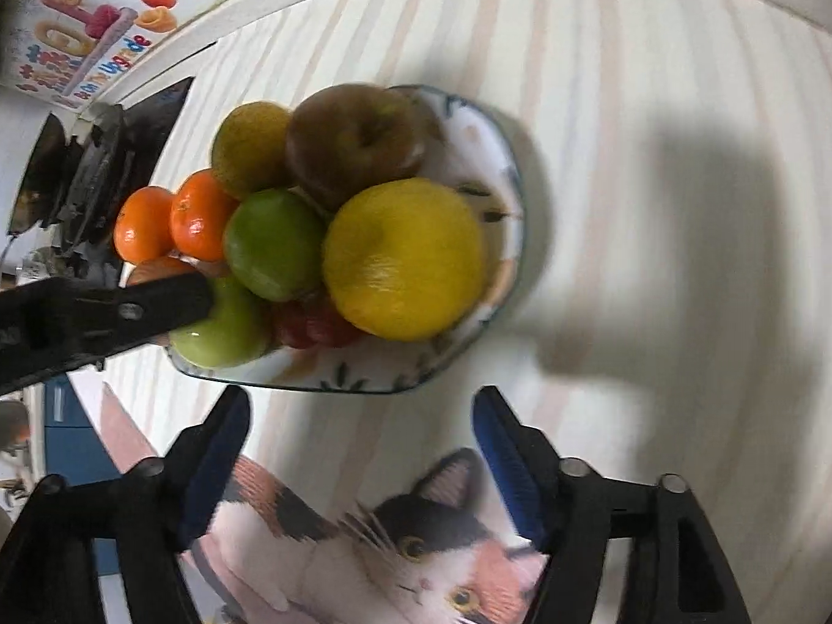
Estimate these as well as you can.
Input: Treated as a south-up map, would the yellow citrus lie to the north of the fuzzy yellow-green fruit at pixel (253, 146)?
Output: yes
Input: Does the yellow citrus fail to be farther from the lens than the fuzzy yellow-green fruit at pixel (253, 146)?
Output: yes
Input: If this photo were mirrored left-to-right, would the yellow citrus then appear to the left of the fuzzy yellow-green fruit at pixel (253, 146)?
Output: yes
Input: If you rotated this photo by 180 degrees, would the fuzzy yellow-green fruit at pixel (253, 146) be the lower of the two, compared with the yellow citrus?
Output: yes
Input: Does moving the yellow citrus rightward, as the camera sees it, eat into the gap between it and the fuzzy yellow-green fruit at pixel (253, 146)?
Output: no
